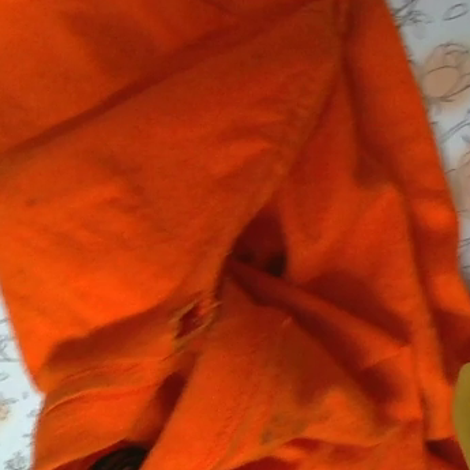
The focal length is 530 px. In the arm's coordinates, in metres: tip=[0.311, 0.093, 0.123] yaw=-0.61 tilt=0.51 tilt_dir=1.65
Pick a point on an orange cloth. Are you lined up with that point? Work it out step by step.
Orange cloth: pixel (221, 217)
Going straight down, the gripper lands at: (294, 291)
Error right in the picture ≈ -0.018 m
Error up in the picture ≈ 0.024 m
Picture right, in the arm's axes = (cos(yaw), sin(yaw)) = (cos(-0.61), sin(-0.61)) = (0.820, -0.573)
Picture up, in the arm's axes = (-sin(yaw), cos(yaw)) = (0.573, 0.820)
Move = error right × picture right + error up × picture up = -0.018 × (0.820, -0.573) + 0.024 × (0.573, 0.820) = (-0.001, 0.030) m
Target = tip + move = (0.311, 0.093) + (-0.001, 0.030) = (0.310, 0.123) m
Length of the move = √((-0.001)² + 0.030²) = 0.030 m
Lined up (within 0.02 m)? 0.030 ≥ 0.02, so no
